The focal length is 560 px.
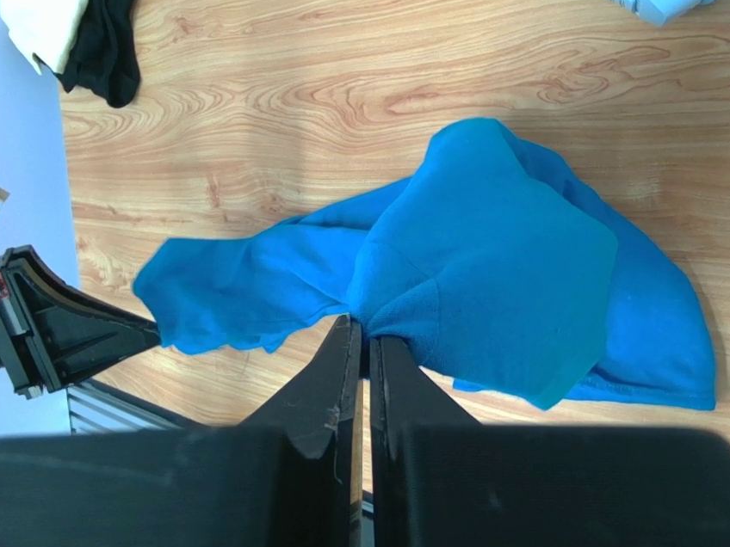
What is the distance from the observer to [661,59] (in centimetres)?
33.3

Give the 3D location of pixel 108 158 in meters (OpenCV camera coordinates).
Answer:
(-0.335, -0.150, 0.721)

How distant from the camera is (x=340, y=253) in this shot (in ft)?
1.479

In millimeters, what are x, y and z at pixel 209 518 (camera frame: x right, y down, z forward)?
(-9, 13, 31)

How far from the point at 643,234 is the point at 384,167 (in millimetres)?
210

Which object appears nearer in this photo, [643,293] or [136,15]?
[643,293]

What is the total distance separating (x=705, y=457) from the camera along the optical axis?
0.106 ft

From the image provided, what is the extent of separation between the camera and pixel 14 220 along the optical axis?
0.792 meters

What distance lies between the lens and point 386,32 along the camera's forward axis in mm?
444

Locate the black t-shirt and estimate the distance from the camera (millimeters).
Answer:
(114, 19), 630 millimeters

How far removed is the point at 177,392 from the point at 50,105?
0.470 metres

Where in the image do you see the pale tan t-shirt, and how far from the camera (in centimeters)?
(40, 0), 65.1 centimeters

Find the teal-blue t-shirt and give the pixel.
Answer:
(499, 251)

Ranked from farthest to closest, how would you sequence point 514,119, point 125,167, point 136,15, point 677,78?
point 125,167, point 136,15, point 514,119, point 677,78

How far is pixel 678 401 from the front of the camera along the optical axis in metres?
0.337

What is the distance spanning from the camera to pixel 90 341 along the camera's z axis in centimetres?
42.6

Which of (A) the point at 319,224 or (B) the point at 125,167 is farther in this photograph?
(B) the point at 125,167

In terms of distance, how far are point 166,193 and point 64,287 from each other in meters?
0.259

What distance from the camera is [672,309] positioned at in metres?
0.329

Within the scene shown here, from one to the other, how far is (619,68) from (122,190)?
59.7 cm
